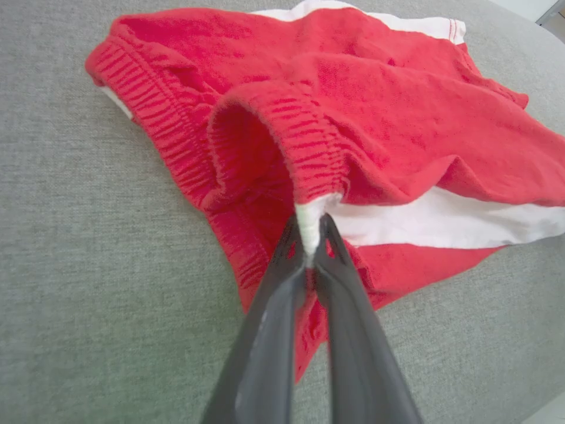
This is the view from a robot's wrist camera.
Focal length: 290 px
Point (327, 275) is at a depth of 7.6 cm.
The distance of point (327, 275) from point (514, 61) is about 38.1 cm.
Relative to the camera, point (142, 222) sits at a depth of 12.1 cm.
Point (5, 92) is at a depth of 11.9 cm.
